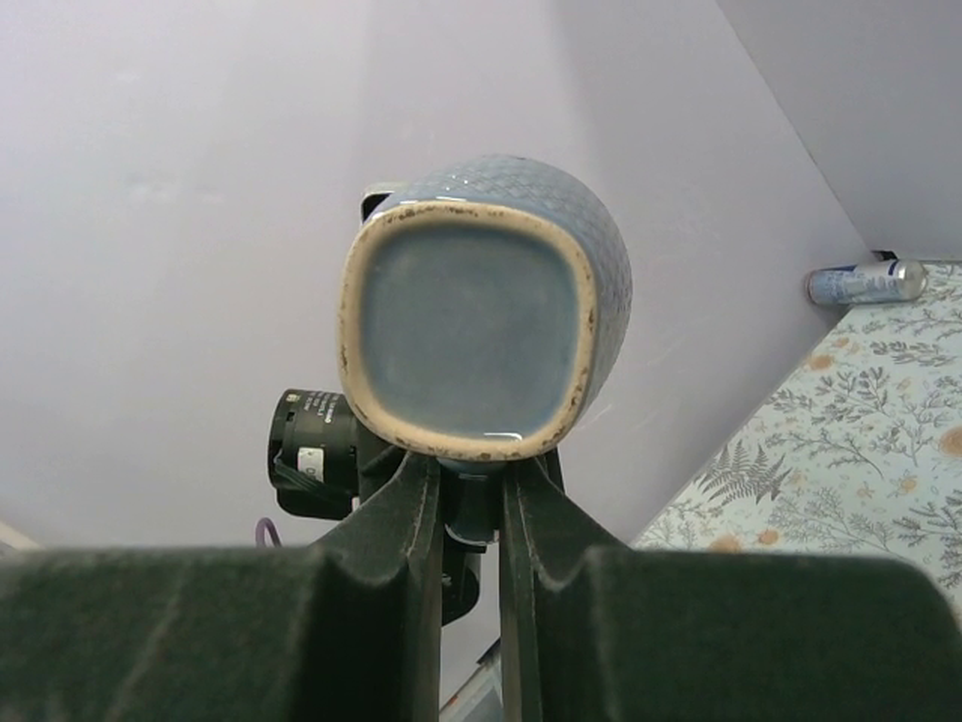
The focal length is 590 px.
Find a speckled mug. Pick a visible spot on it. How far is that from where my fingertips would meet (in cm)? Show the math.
Where the fingertips would meet: at (476, 443), depth ≈ 14.9 cm
Speckled mug: at (486, 289), depth ≈ 9.3 cm
Ahead = object depth − fingertip depth = 9.3 − 14.9 = -5.6 cm
Right of the fingertips ≈ 0.2 cm
Down from the fingertips ≈ -3.1 cm
Total distance = √(ahead² + right² + down²) = √((-5.6)² + 0.2² + (-3.1)²) = 6.4 cm
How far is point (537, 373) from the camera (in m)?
0.096
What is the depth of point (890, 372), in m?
0.698
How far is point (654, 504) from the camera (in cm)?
85.3
